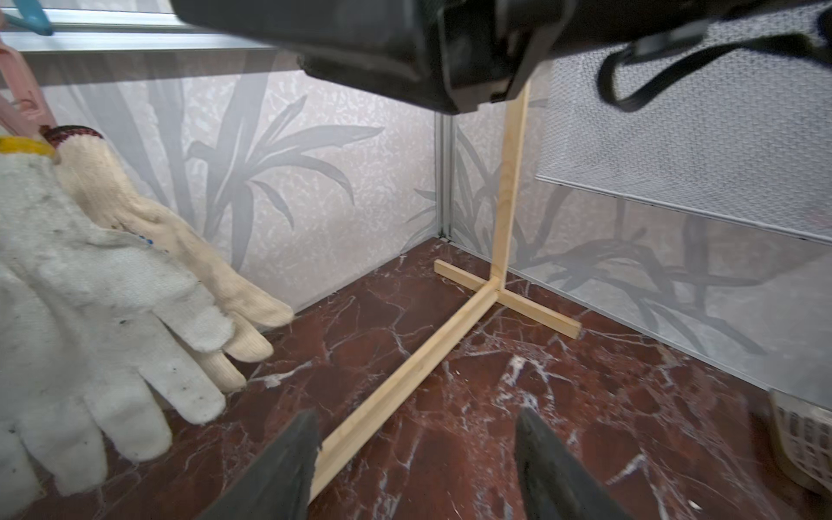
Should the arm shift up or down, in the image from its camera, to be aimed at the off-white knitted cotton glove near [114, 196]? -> up
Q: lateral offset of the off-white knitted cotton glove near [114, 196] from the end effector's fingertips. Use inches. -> left: 8.0
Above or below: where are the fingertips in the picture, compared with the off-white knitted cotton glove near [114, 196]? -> below
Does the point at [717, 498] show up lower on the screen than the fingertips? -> yes
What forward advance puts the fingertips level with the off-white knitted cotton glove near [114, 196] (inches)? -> 5.1
